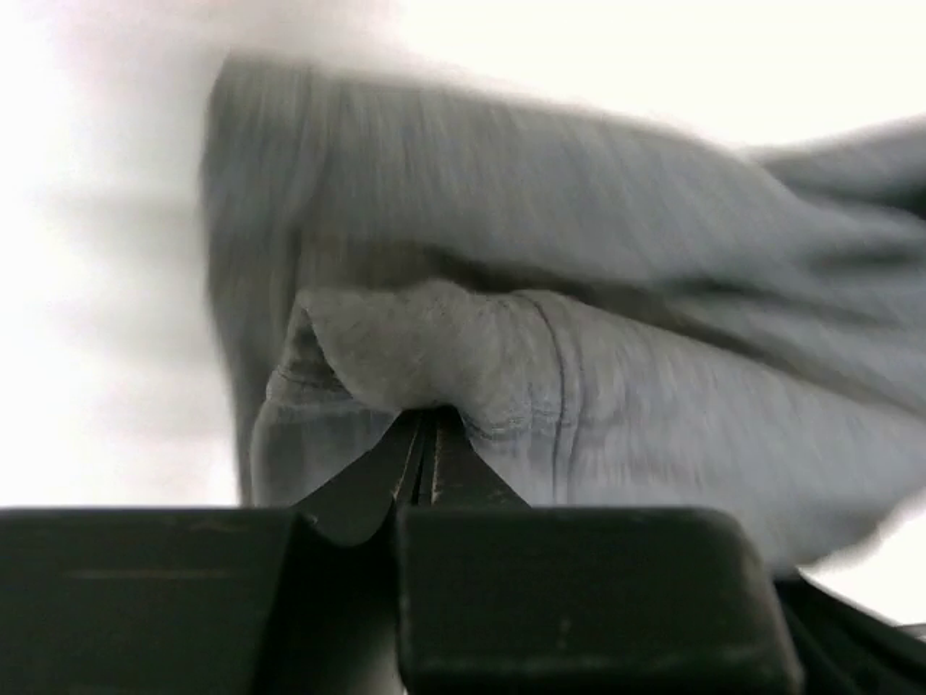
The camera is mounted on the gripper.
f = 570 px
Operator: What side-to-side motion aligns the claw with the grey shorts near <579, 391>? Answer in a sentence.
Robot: Compared with the fingertips, the grey shorts near <579, 391> sits off to the side by 3.8 centimeters right.
